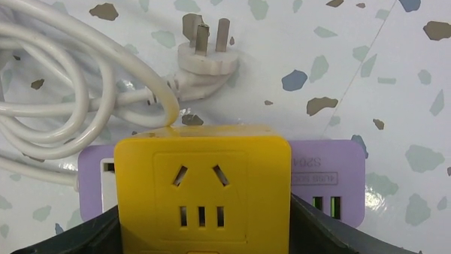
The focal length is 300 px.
Laterally, the purple power strip at (328, 166) lies away from the gripper tips by 0.059m right.
Along the tool axis, the purple power strip at (328, 166) sits beyond the tool tip by 0.014m.
The yellow cube adapter sits 0.051m from the gripper's fingertips.
